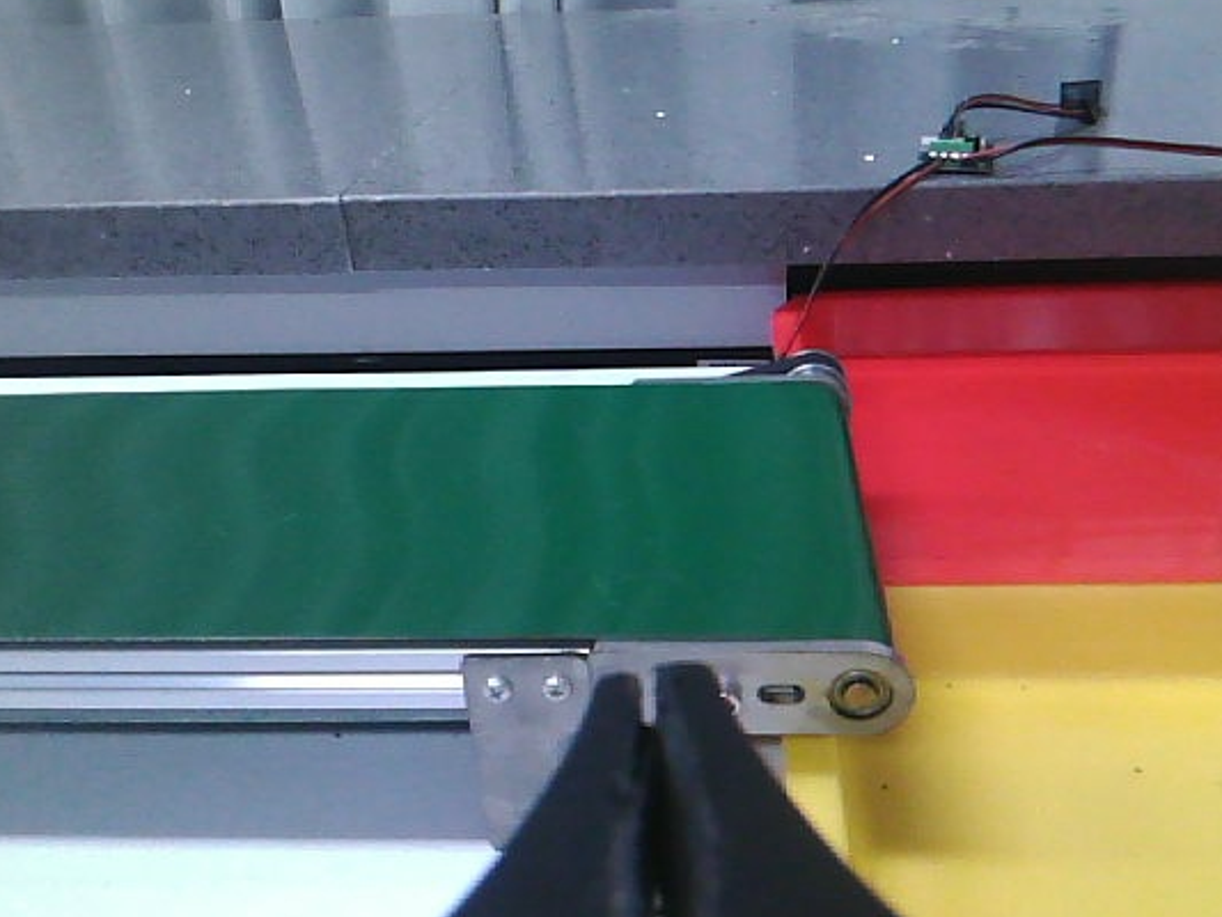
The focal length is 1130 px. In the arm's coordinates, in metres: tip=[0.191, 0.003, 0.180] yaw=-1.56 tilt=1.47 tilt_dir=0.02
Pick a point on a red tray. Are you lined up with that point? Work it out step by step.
Red tray: pixel (1110, 466)
Spot straight below the gripper: below the image
Gap right in the image: about 0.181 m
Gap up in the image: about 0.338 m
Image right, in the arm's axes = (cos(yaw), sin(yaw)) = (cos(-1.56), sin(-1.56)) = (0.011, -1.000)
Image up, in the arm's axes = (-sin(yaw), cos(yaw)) = (1.000, 0.011)
Move = gap right * image right + gap up * image up = 0.181 * (0.011, -1.000) + 0.338 * (1.000, 0.011) = (0.340, -0.177) m
New position = tip + move = (0.191, 0.003) + (0.340, -0.177) = (0.531, -0.174) m
Length of the move = sqrt(0.340^2 + (-0.177)^2) = 0.383 m
Lined up (within 0.02 m)? 0.383 >= 0.02, so no
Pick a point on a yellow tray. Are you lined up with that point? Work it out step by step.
Yellow tray: pixel (1110, 821)
Spot straight below the gripper: below the image
Gap right in the image: about 0.114 m
Gap up in the image: about 0.149 m
Image right, in the arm's axes = (cos(yaw), sin(yaw)) = (cos(-1.56), sin(-1.56)) = (0.011, -1.000)
Image up, in the arm's axes = (-sin(yaw), cos(yaw)) = (1.000, 0.011)
Move = gap right * image right + gap up * image up = 0.114 * (0.011, -1.000) + 0.149 * (1.000, 0.011) = (0.150, -0.112) m
New position = tip + move = (0.191, 0.003) + (0.150, -0.112) = (0.341, -0.109) m
Length of the move = sqrt(0.150^2 + (-0.112)^2) = 0.187 m
Lined up (within 0.02 m)? 0.187 >= 0.02, so no
